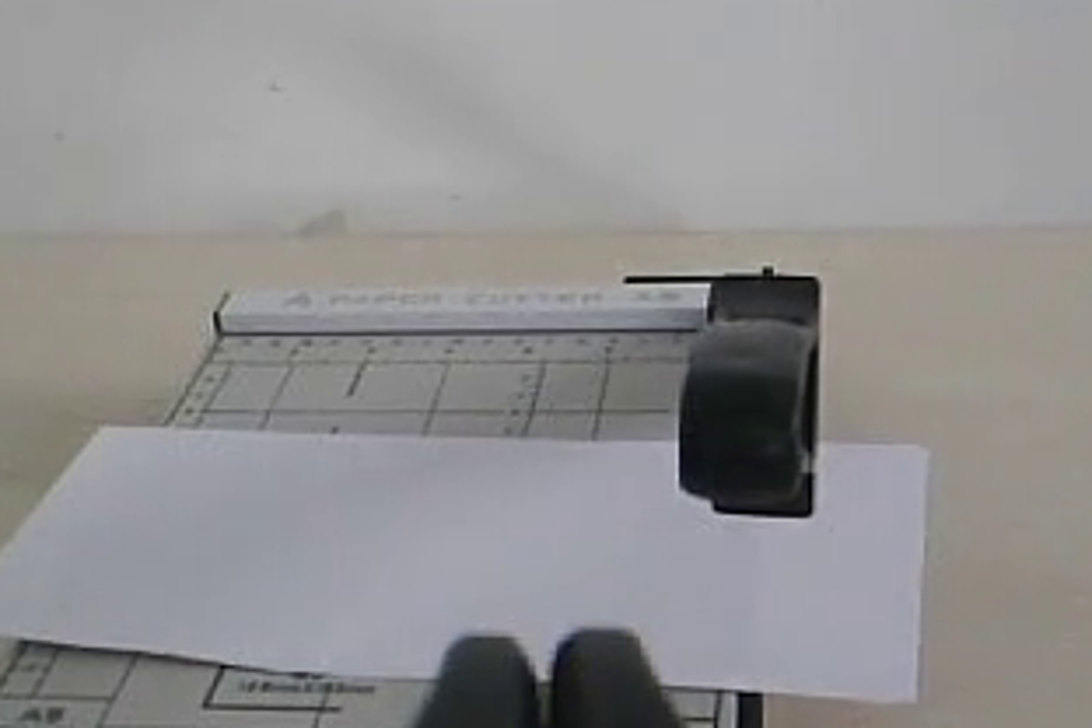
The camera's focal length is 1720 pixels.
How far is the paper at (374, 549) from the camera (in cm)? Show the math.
Physical size ≈ 24.1 cm
Edge pixels: (16, 532), (922, 575)
Size in pixels = √((922 − 16)² + (575 − 532)²) = 907 px
Distance = focal length × physical size ÷ size in pixels = 1720 × 24.1 ÷ 907 = 45.7 cm
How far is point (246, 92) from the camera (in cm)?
71.5
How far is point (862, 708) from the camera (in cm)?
43.9
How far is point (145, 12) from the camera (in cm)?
70.5
